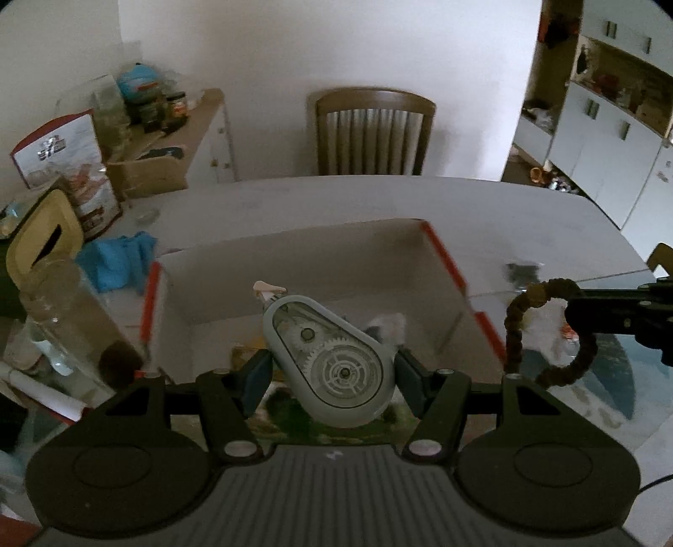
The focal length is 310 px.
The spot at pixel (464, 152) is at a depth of 1259 millimetres.
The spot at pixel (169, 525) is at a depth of 34 millimetres.
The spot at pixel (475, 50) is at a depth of 894 millimetres.
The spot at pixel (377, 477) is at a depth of 52 millimetres.
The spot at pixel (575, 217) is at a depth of 536 millimetres.
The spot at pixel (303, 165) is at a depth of 1207 millimetres.
